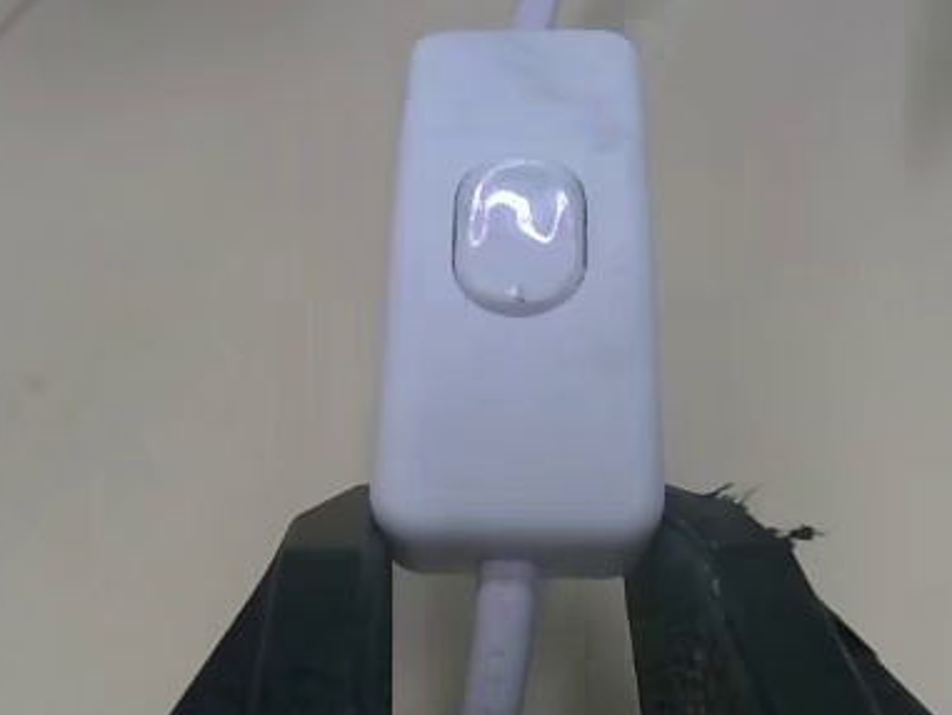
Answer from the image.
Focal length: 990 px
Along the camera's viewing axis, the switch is nine centimetres out.
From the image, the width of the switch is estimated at one centimetre.
